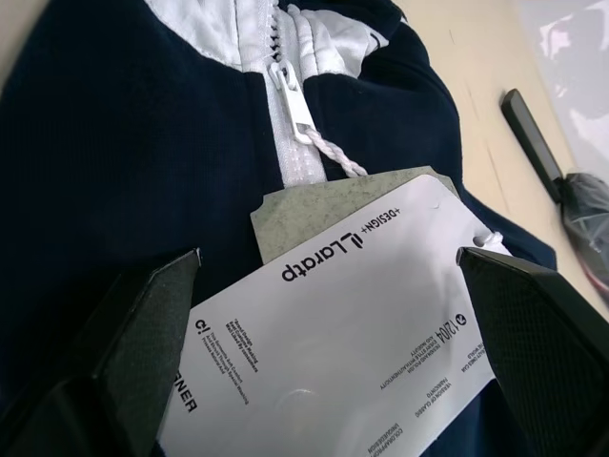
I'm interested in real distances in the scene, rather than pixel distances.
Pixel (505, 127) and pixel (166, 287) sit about 40 centimetres from each other.
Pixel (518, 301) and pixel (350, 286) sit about 4 centimetres from each other.
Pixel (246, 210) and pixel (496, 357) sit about 8 centimetres from each other.
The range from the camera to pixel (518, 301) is 7 centimetres.
